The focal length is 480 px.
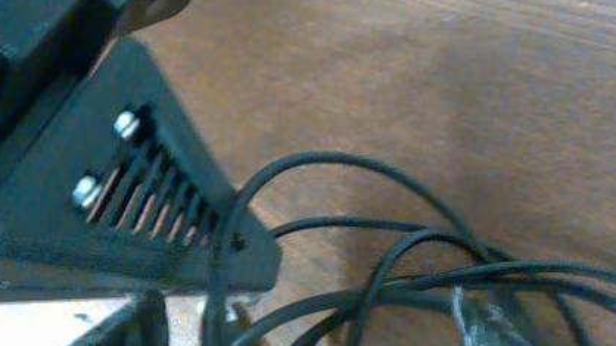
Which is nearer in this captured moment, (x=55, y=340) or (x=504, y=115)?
(x=504, y=115)

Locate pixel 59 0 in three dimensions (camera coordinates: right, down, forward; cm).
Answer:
(-4.7, -3.3, 8.9)

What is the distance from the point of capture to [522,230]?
0.555 ft

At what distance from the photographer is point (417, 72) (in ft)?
0.76

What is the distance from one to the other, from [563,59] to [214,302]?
0.17 metres

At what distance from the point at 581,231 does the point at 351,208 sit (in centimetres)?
8.6

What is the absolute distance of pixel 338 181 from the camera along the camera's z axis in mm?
214

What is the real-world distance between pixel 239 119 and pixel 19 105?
171 millimetres

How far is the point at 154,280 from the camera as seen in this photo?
4.68 inches

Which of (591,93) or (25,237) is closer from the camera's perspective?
(25,237)

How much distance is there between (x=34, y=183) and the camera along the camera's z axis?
0.10 meters

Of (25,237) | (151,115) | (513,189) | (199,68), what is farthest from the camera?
(199,68)

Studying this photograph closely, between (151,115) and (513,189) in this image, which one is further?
(513,189)

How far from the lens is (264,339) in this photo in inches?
7.36

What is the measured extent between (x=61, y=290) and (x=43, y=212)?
26 mm

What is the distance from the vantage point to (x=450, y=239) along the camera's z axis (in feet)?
0.58

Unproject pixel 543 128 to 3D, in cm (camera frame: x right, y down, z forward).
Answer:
(9.4, -1.8, 18.7)

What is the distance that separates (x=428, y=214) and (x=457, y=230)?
0.01m

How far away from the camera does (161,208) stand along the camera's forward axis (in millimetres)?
126

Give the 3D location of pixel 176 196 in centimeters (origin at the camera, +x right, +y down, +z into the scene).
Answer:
(-3.5, 0.6, 12.9)

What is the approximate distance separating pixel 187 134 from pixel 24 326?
176mm

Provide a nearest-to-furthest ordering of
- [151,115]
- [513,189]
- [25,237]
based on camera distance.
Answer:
1. [25,237]
2. [151,115]
3. [513,189]

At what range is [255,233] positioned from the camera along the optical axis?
5.78 inches
